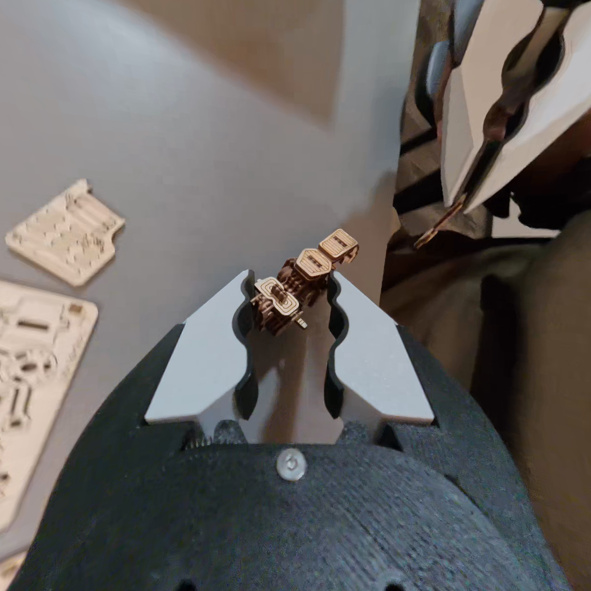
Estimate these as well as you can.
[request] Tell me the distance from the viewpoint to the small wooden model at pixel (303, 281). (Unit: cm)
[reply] 13 cm
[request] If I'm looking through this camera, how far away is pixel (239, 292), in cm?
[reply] 11 cm
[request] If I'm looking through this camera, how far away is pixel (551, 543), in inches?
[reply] 6 in
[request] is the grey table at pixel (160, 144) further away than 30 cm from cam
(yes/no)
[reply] no
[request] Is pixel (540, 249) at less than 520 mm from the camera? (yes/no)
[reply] yes
